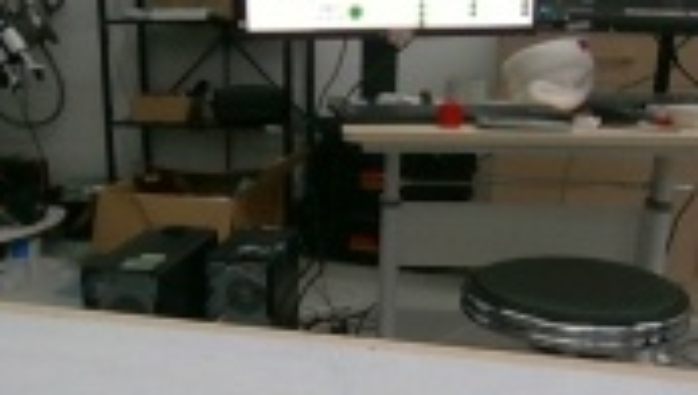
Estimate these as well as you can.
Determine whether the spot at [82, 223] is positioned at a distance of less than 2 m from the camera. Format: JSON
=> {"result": false}
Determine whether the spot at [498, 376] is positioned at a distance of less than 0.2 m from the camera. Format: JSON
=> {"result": false}
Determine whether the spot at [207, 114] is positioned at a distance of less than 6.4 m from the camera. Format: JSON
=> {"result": true}
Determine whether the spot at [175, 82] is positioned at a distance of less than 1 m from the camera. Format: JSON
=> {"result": false}
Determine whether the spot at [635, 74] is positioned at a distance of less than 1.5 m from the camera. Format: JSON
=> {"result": false}
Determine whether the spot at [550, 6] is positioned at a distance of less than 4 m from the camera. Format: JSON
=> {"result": true}
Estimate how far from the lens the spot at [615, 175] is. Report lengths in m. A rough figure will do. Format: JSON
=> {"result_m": 2.5}
